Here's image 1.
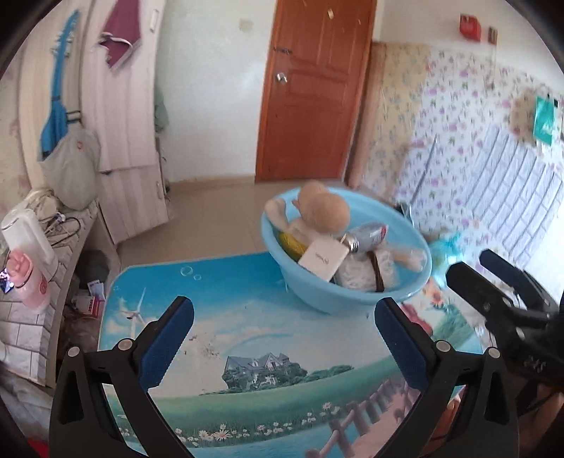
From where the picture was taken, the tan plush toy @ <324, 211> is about 0.210 metres away.
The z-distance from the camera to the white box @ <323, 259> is 0.222 metres.
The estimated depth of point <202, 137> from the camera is 1.380 metres.
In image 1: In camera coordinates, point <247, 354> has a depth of 0.227 metres.
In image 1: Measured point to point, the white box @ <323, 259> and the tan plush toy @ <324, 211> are 0.050 metres apart.
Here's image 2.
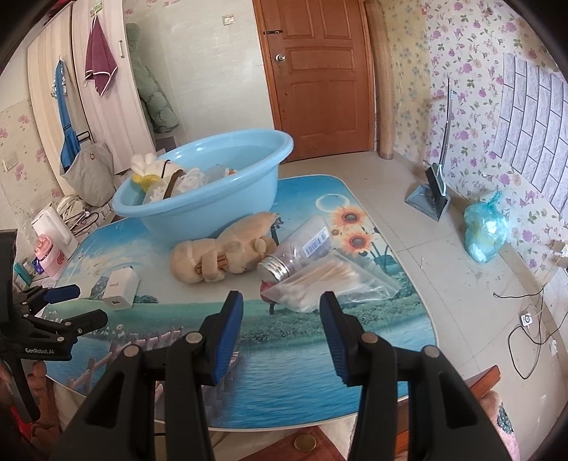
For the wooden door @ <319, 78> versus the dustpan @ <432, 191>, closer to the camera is the dustpan.
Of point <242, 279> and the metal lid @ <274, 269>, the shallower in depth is the metal lid @ <274, 269>.
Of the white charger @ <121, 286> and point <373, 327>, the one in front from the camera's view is point <373, 327>.
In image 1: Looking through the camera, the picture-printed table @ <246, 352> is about 0.229 metres away.
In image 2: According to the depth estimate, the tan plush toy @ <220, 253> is 0.197 metres from the camera.
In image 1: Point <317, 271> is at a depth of 0.220 metres.
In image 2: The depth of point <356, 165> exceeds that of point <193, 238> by 1.367 metres.
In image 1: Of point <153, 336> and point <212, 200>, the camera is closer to point <153, 336>.
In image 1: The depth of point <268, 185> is 1.783 metres.
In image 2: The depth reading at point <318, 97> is 1.426 metres.
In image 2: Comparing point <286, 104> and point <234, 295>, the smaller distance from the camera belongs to point <234, 295>.
